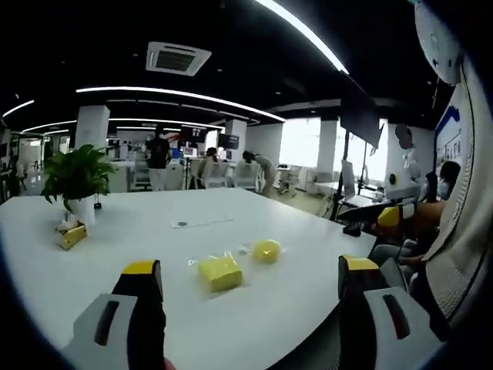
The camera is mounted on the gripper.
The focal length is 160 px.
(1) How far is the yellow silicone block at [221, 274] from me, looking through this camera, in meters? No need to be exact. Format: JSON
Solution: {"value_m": 0.33}
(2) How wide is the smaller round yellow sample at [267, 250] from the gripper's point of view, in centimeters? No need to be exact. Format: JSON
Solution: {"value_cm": 7}
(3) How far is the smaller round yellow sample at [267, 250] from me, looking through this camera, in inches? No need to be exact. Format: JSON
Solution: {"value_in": 18}
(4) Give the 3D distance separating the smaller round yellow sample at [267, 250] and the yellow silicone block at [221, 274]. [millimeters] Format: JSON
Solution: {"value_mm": 175}
